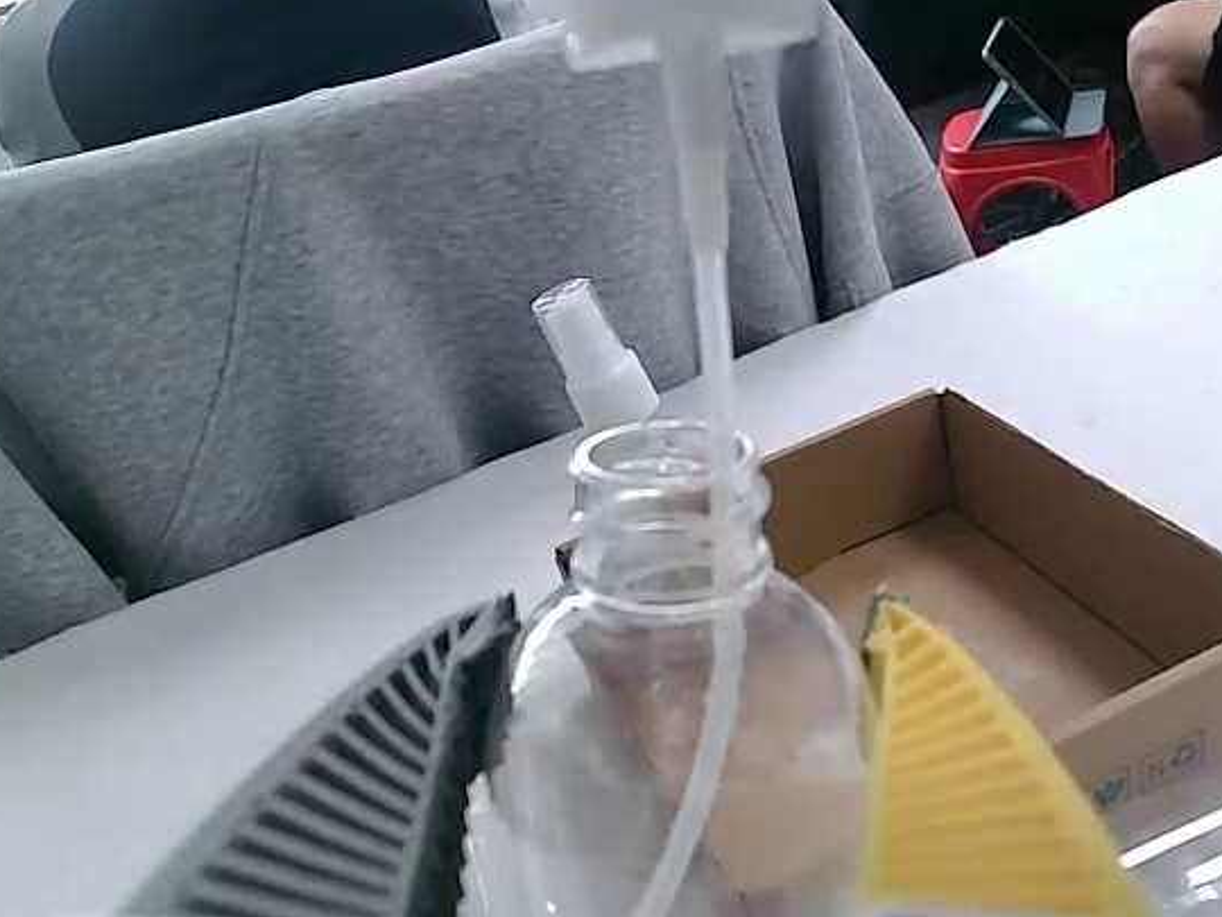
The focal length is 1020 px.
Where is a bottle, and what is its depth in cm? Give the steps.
Pixel: (616, 678)
Endpoints: (510, 684), (858, 696)
Apparent span = sqrt((858 - 510)**2 + (696 - 684)**2) = 348 px
True span ~ 4.6 cm
Distance = focal length * true span / apparent span = 1020 * 4.6 / 348 = 13.5 cm
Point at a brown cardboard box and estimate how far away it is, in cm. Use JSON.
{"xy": [1146, 650], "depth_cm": 30.3}
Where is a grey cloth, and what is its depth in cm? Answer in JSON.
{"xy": [191, 349], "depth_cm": 43.9}
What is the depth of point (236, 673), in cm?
40.8
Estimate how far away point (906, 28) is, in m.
1.903
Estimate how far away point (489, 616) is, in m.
0.145
